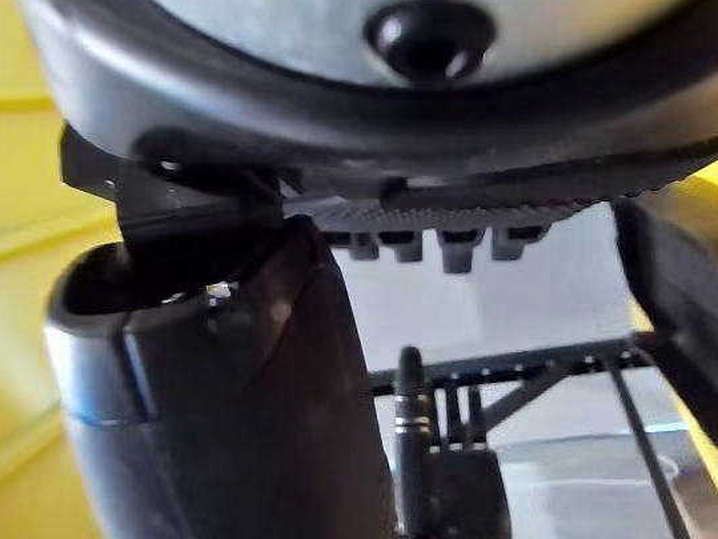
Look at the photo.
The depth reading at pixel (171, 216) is 65 mm.
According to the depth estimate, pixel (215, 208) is 65 mm from the camera.
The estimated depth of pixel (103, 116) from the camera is 63 mm.
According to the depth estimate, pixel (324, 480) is 67 mm from the camera.
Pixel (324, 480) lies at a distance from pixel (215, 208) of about 48 mm.
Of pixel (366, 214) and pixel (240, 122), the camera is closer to pixel (240, 122).
